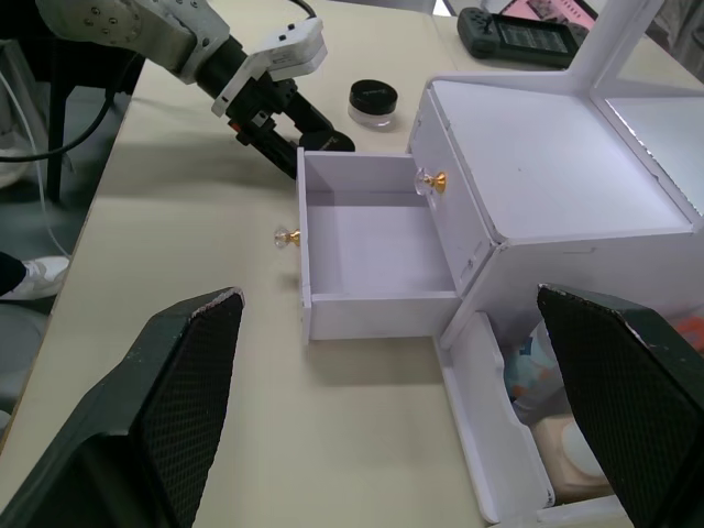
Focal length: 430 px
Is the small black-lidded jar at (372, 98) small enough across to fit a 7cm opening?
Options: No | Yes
Yes
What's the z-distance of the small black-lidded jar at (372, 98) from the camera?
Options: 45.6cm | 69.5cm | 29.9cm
45.6cm
